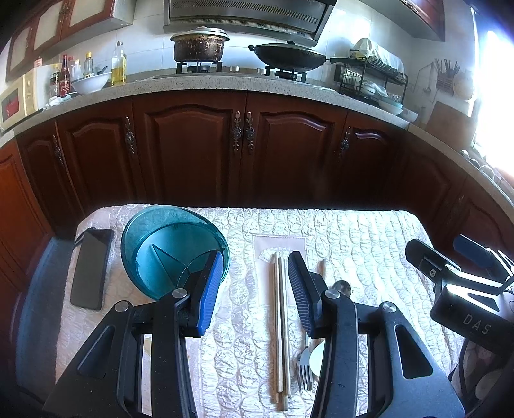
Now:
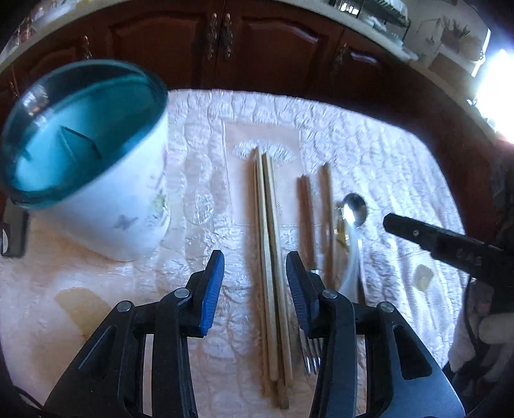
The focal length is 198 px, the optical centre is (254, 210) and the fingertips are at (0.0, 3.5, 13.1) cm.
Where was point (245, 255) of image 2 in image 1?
[266, 323]
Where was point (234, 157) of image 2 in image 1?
[260, 261]
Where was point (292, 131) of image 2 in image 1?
[299, 239]
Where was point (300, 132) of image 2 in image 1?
[305, 239]
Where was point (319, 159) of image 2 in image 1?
[318, 257]
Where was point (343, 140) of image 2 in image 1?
[338, 239]
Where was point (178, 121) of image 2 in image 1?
[222, 234]
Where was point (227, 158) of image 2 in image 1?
[255, 262]
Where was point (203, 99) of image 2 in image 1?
[238, 218]
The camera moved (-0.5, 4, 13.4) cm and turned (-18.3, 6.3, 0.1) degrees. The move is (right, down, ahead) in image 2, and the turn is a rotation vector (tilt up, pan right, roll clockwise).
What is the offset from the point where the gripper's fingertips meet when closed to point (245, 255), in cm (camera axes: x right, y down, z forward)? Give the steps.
Same point in image 1: (266, 323)
Lens distortion: too large to triangulate
Depth ≈ 17.5 cm
Right of the camera = (x − centre x) × depth / focal length = (245 − 254) × 17.5 / 198 = -0.8 cm
Down from the camera = (y − centre y) × depth / focal length = (255 − 210) × 17.5 / 198 = 4.0 cm
From the fingertips = (right, down, depth) − fingertips = (-0.8, 4.0, 17.5) − (0.0, 3.5, 13.1) = (-0.8, 0.5, 4.4) cm
Between the fingers? no
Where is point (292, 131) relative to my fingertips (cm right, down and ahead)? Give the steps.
Same point in image 1: (299, 239)
Lens distortion: too large to triangulate
Depth ≈ 24.6 cm
Right of the camera ≈ 5.1 cm
Down from the camera ≈ -10.6 cm
From the fingertips = (right, down, depth) − fingertips = (5.1, -10.6, 24.6) − (0.0, 3.5, 13.1) = (5.1, -14.1, 11.5) cm
Between the fingers? no
